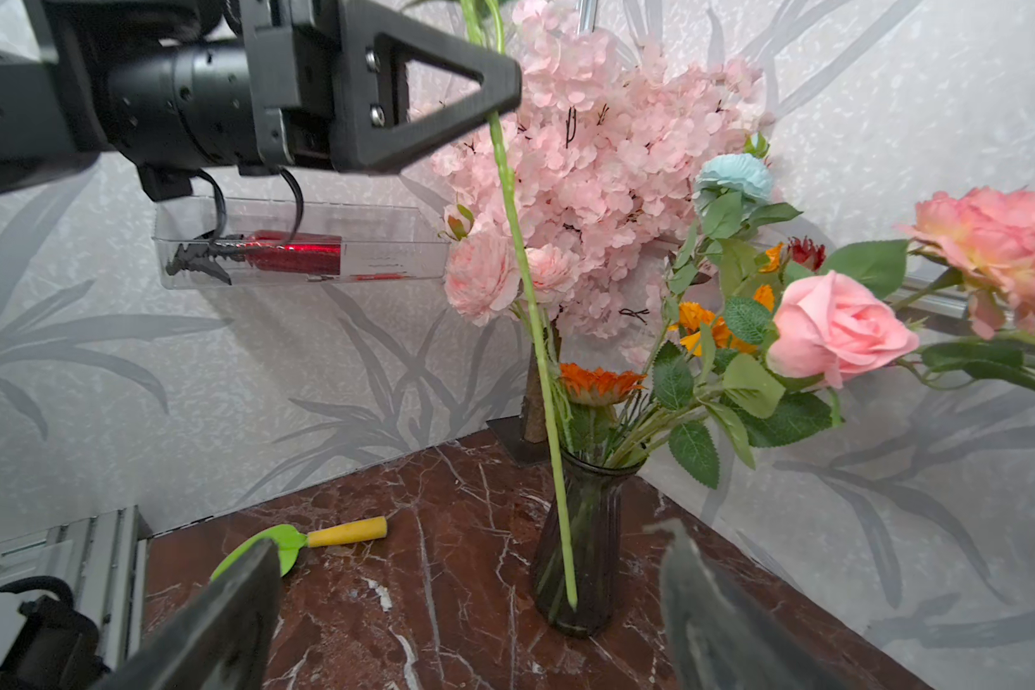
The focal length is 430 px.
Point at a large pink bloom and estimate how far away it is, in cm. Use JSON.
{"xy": [843, 335], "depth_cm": 21.0}
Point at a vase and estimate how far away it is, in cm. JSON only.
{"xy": [594, 485], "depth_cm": 43.4}
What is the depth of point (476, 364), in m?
0.872
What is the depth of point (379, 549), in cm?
56.7
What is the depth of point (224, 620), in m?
0.073
